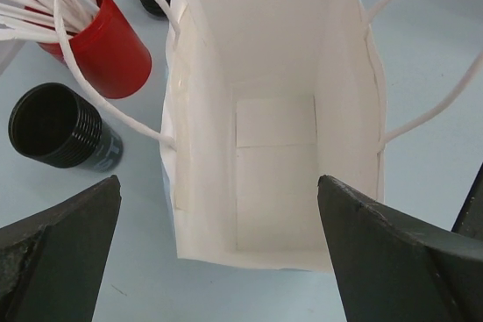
Question: What lateral direction should the gripper take to retreat from the handle located at column 132, row 124?
Answer: Right.

Question: i want the handle located at column 132, row 124 where the paper bag located at column 275, row 46 is. how far left/right, up/down and forward/back in camera terms? A rough figure will do.
Answer: Right by 10cm; up by 9cm; forward by 18cm.

Question: Considering only straight-line distance, is the red cup located at column 104, row 46 more than 60cm from the gripper's fingertips?
Answer: Nope.

